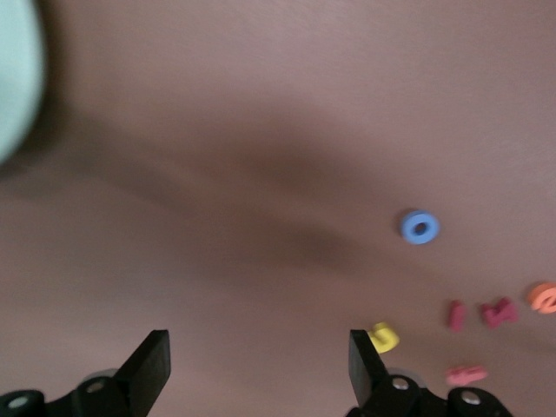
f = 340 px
Input: depth check: the surface at (208, 377) vs the surface at (500, 272), which is farther
Output: surface at (208, 377)
Input: Distance of the surface at (68, 49) from the lens, in centimeters? Just the number.
Output: 20.2
Input: Ranking the surface at (222, 149) and the surface at (237, 317) by distance from the camera, which comes out farther?
Output: surface at (237, 317)
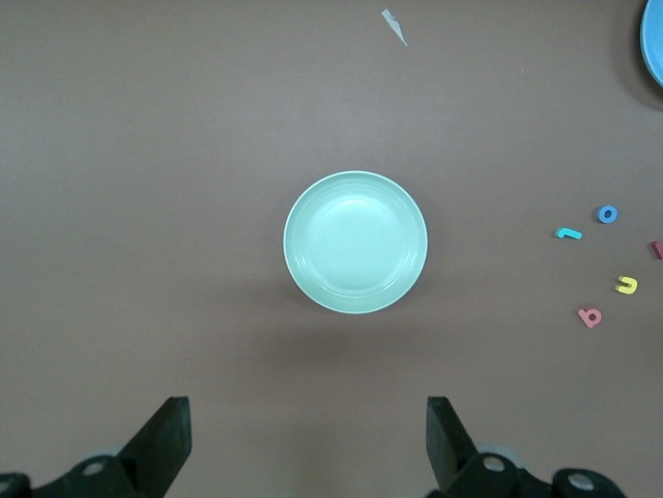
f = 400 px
Input: Distance of the surface at (395, 322) from the lens, in centimeters? Just the number.
Output: 59.1
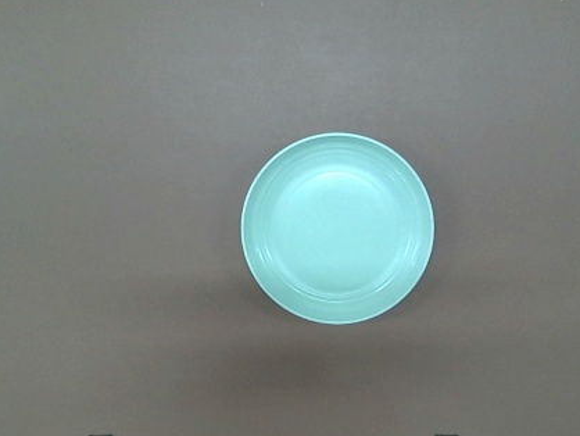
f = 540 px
Input: Distance of the surface at (57, 290) from the lens, in centimeters? Just the number.
Output: 59.9
